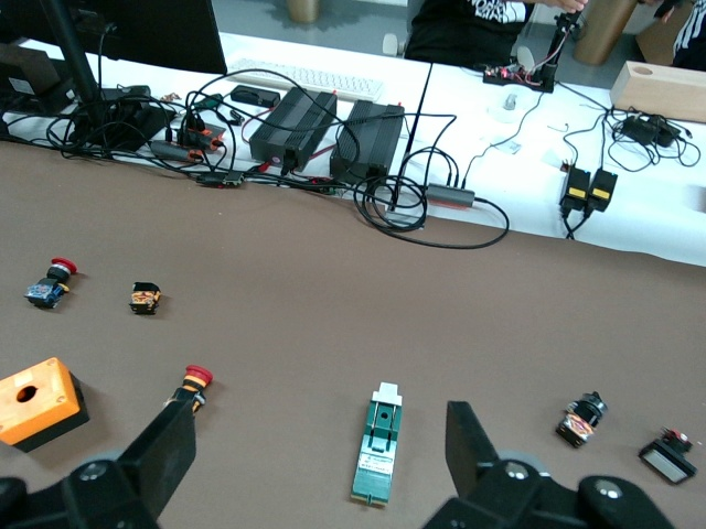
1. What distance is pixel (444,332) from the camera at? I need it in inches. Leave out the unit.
26
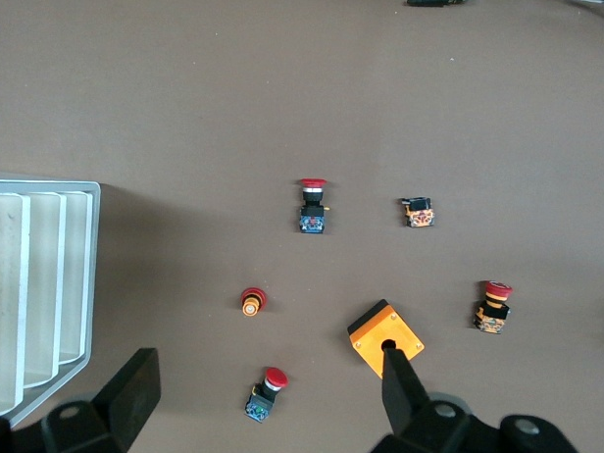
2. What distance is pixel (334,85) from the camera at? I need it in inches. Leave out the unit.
22
